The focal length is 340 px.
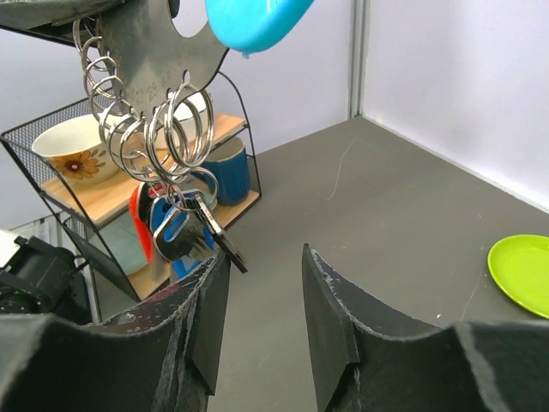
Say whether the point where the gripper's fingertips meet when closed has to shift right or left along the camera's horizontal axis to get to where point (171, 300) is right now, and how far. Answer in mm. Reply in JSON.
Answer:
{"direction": "left", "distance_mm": 23}

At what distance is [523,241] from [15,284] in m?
0.68

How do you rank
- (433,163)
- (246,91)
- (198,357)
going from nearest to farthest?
(198,357) → (433,163) → (246,91)

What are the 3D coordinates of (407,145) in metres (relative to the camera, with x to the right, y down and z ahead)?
(0.306, -0.145, 0.768)

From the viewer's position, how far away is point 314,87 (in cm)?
84.7

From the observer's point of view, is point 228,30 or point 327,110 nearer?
point 228,30

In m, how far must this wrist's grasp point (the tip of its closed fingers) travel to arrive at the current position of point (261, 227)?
0.46

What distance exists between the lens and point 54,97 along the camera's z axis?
586 millimetres

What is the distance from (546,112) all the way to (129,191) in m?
0.65

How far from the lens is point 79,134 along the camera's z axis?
0.47 metres

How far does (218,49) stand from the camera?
0.07 metres

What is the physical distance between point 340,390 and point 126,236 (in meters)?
0.57

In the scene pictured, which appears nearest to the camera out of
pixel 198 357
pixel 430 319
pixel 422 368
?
pixel 422 368

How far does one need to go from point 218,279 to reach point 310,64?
790mm

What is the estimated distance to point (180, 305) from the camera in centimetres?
8.5

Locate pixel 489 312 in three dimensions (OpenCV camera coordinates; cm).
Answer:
(28.4, 13.7, 43.9)

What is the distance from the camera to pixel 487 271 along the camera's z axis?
488 mm

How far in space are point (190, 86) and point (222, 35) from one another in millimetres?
21

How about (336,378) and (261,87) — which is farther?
(261,87)

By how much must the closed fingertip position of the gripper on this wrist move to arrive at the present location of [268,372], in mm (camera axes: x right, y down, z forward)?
(-4, 181, 260)

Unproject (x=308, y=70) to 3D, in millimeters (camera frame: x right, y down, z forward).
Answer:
(82, -335, 813)

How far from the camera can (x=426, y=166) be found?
0.70 metres

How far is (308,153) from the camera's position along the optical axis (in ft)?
2.56

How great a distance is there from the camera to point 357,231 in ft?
1.89

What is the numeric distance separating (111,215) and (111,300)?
0.17m

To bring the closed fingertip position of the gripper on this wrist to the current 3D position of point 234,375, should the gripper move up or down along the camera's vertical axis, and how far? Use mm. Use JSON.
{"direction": "down", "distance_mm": 185}

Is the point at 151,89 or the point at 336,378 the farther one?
the point at 151,89
